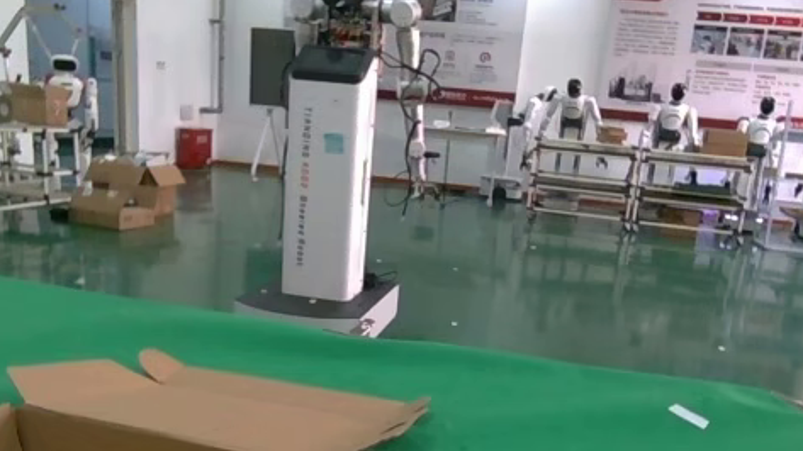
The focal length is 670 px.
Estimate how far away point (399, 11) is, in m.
2.59
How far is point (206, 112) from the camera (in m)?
7.08
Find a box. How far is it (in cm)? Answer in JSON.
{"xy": [720, 143], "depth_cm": 574.1}
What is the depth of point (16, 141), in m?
4.96
